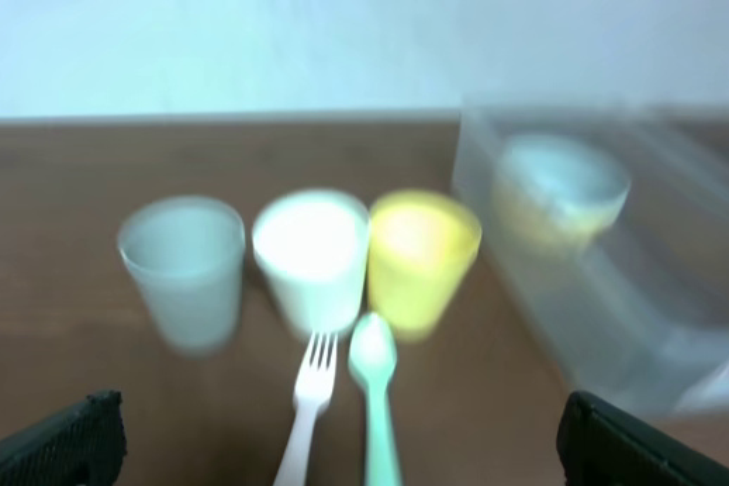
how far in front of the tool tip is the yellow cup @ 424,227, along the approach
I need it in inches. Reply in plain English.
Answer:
In the pointing direction, the distance still to close between the jaws and the yellow cup @ 424,227 is 9.9 inches.
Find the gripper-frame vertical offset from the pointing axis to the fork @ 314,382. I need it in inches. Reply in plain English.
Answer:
The up/down offset of the fork @ 314,382 from the tool axis, in the gripper's own frame, is 5.7 inches down.
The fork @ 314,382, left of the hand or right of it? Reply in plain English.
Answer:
Aligning the TCP with the fork @ 314,382 requires a shift to the left.
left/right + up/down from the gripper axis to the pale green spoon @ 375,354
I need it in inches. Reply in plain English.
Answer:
To line the gripper up with the pale green spoon @ 375,354 in its own frame, it should move 1.1 inches right and 5.3 inches down.
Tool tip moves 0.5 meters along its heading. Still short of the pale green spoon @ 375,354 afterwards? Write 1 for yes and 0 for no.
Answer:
0
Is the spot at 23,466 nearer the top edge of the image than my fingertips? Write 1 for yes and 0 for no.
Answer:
0.
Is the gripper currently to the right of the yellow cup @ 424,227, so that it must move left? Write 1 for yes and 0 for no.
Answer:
0
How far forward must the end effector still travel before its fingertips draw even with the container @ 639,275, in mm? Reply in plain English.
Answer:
Looking down the gripper's axis, the fingertips are behind the container @ 639,275 by 309 millimeters.
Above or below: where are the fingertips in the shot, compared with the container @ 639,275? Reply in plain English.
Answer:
The fingertips appear below the container @ 639,275 in the shot.
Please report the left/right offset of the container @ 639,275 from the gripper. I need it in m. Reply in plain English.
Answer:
The sideways correction needed to align the end effector with the container @ 639,275 is 0.290 meters right.
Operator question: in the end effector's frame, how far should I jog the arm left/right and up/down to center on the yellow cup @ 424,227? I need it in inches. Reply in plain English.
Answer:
To center the yellow cup @ 424,227 on the tool axis, the gripper moves 2.7 inches right and 2.5 inches down.
